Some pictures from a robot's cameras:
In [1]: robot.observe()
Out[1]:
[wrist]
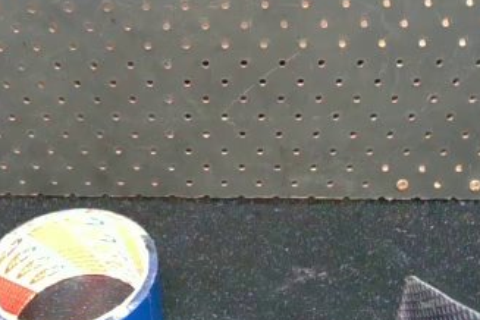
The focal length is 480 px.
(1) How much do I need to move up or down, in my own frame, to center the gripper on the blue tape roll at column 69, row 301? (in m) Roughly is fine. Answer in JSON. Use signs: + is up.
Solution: {"up_m": -0.15}
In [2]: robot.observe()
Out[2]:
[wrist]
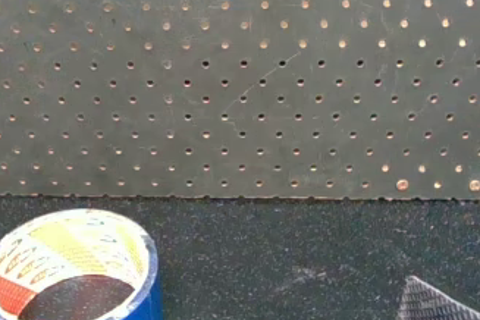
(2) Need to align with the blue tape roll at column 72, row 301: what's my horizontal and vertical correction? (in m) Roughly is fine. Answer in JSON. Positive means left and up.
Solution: {"left_m": 0.07, "up_m": -0.15}
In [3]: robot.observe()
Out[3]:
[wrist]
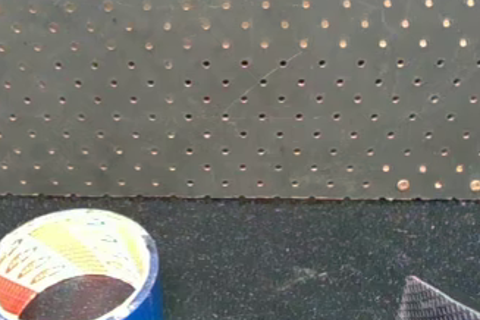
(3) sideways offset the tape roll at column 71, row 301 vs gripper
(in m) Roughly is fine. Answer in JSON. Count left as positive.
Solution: {"left_m": 0.07}
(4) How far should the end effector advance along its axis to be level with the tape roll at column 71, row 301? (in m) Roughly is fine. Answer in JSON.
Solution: {"result_m": 0.13}
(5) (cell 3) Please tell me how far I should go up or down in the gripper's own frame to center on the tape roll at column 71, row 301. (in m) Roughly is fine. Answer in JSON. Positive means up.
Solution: {"up_m": -0.15}
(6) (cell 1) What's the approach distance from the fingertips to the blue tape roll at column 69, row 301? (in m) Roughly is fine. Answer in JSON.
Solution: {"result_m": 0.13}
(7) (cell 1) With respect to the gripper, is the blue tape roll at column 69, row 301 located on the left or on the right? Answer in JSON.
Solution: {"result": "left"}
